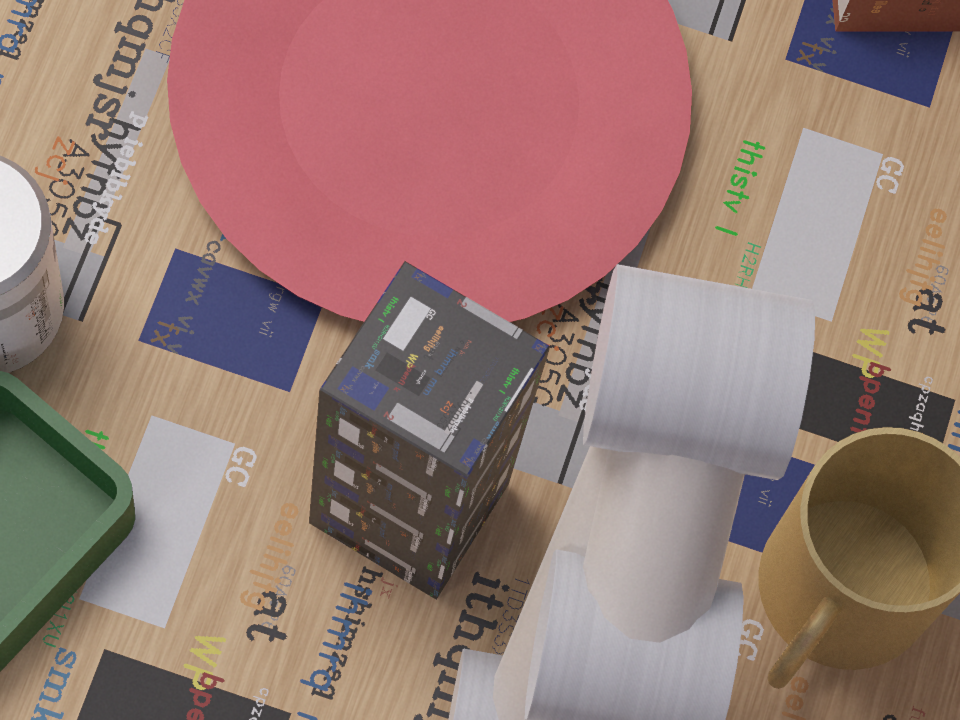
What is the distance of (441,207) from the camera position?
1.41 meters

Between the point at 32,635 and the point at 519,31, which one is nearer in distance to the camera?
the point at 32,635

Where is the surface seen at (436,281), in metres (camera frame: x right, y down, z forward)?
(-0.018, -0.033, 1.190)

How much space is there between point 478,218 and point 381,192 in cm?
5.0

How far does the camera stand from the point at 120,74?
1428 mm

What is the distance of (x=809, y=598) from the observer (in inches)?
50.73

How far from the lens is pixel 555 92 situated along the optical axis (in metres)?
1.44

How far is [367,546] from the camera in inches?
52.53

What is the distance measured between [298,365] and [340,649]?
144 millimetres

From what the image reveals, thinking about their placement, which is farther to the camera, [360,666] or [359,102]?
[359,102]

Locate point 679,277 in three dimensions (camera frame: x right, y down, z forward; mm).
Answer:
(77, -32, 1098)

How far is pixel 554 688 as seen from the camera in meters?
1.13

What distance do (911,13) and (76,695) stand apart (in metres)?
0.55

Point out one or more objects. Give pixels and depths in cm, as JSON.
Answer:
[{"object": "box", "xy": [421, 428], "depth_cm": 116.8}]

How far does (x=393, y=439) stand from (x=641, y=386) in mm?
145

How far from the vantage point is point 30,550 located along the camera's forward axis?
1.34 meters

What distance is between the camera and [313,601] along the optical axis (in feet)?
4.41

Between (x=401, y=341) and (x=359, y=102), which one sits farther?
(x=359, y=102)
